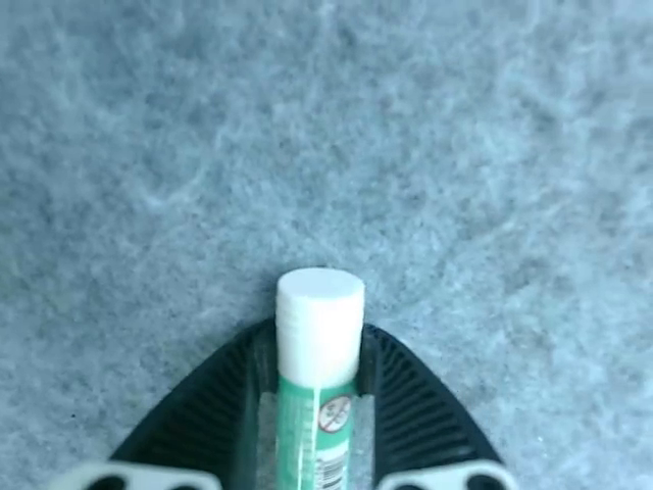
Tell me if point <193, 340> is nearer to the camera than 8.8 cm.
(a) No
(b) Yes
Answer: (a)
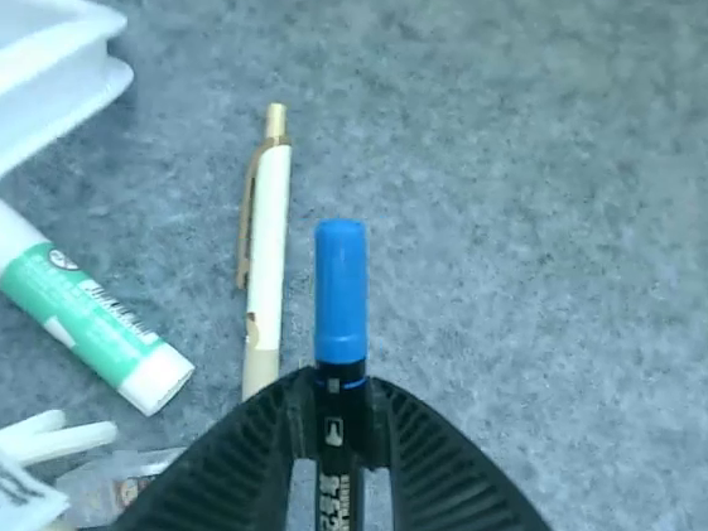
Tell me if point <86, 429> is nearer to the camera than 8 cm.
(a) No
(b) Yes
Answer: (a)
